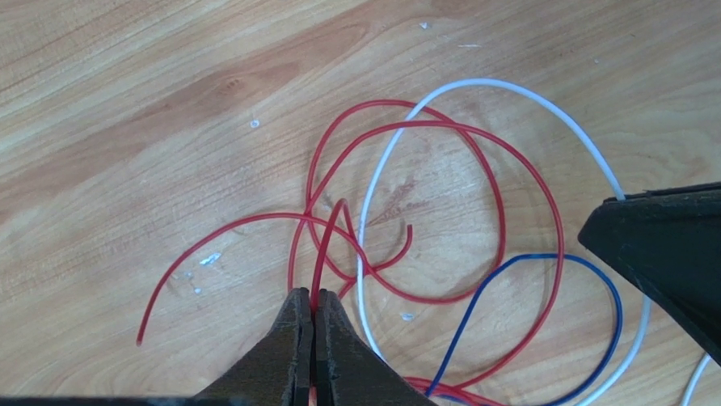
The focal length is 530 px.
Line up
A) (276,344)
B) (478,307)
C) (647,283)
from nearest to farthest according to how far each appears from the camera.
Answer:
(276,344) < (647,283) < (478,307)

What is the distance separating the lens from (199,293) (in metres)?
0.197

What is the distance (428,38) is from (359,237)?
7.5 centimetres

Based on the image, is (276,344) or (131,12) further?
(131,12)

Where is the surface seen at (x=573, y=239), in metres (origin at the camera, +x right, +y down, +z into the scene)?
(0.080, 0.014, 0.205)

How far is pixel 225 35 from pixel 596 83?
133 millimetres

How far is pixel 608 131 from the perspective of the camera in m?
0.201

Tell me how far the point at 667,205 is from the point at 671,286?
0.021 m

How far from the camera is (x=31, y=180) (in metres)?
0.188

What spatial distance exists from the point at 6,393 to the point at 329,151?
165 millimetres

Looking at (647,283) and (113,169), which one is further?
(113,169)

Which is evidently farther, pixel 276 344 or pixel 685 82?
pixel 685 82

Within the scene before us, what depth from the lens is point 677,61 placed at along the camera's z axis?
0.199 meters

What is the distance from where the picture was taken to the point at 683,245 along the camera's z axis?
12.9 centimetres

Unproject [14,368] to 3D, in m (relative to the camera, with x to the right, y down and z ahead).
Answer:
(-0.140, 0.067, 0.196)

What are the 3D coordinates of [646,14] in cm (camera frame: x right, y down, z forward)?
(9.9, -6.6, 19.6)

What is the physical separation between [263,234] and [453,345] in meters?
0.087

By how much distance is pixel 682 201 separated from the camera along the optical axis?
13.0 centimetres

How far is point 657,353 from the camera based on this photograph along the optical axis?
0.213 metres

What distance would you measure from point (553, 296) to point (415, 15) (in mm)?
117

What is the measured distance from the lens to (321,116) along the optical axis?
19.3cm

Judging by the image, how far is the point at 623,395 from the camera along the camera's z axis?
215mm

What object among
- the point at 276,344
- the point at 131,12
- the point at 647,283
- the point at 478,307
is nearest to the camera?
the point at 276,344
